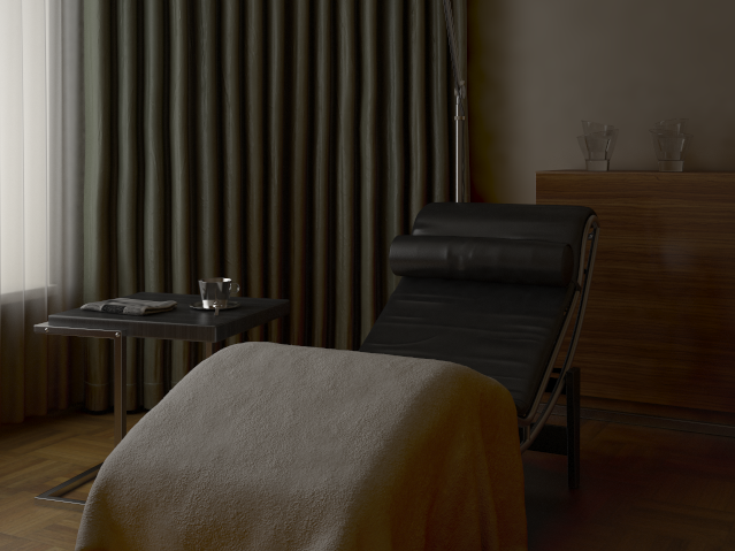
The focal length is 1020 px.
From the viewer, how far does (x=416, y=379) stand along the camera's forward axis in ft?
7.08

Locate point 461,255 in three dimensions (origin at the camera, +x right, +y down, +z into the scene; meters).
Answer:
(0.29, -0.06, 3.11)

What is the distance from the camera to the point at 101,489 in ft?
6.77

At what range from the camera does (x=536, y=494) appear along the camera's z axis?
9.81 feet

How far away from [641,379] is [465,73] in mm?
1367

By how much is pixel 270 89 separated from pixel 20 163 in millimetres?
983

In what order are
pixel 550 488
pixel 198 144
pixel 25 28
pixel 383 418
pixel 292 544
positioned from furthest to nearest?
pixel 198 144
pixel 25 28
pixel 550 488
pixel 383 418
pixel 292 544

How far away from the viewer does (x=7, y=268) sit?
3484 mm

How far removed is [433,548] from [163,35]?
2.34 meters

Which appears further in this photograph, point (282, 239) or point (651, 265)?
point (282, 239)

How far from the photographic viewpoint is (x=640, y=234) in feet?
11.9

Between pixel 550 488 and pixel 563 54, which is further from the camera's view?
pixel 563 54

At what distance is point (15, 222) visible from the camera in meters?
3.46

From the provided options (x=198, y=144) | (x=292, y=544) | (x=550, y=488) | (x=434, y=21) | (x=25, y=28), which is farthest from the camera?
(x=434, y=21)

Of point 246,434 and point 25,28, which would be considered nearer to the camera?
point 246,434

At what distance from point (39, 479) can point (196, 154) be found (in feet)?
4.31

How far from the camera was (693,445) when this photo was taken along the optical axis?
347cm

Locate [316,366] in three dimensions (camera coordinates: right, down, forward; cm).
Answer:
(-11, 20, 227)

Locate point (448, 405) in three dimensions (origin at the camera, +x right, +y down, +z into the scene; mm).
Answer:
(165, 263, 2140)

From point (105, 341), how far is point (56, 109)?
2.85ft

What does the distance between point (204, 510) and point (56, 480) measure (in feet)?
4.22

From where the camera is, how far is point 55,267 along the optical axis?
145 inches

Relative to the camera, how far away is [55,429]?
3.61m
